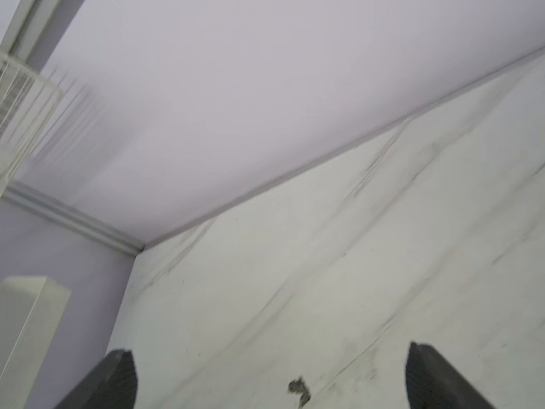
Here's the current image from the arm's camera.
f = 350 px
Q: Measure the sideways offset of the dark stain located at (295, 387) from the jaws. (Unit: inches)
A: 1.3 to the right
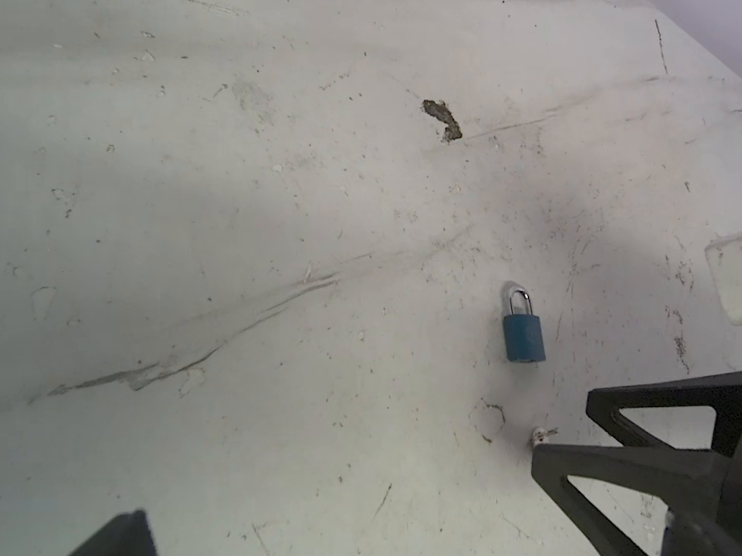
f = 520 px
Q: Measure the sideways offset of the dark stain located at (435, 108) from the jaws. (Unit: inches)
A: 0.7 to the right
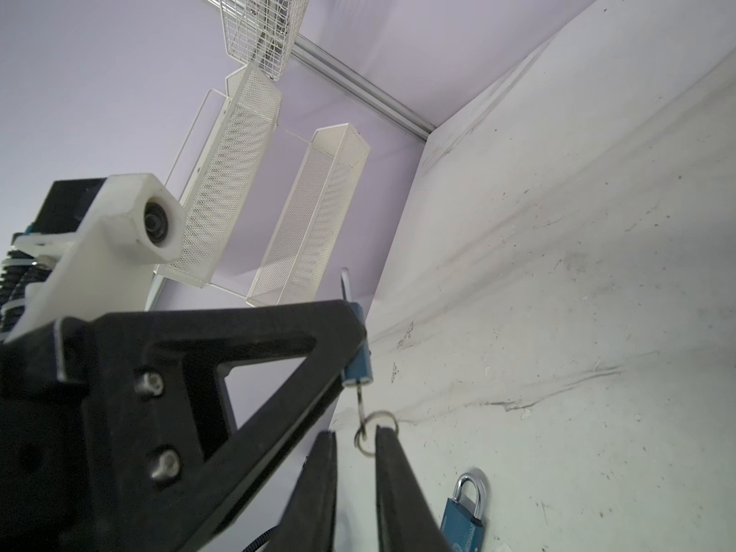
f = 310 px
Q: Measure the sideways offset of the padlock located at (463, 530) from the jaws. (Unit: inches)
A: 3.6 to the right
